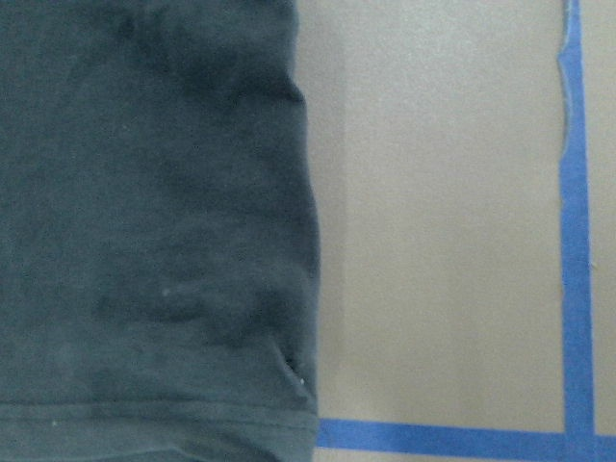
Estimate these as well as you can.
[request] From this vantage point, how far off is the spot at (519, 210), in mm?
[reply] 164
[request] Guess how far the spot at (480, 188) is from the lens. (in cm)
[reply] 16.6
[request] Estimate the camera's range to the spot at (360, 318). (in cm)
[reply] 16.2
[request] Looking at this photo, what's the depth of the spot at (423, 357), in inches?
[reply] 6.2
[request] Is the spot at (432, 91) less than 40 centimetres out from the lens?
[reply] yes
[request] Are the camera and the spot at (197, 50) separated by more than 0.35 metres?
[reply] no
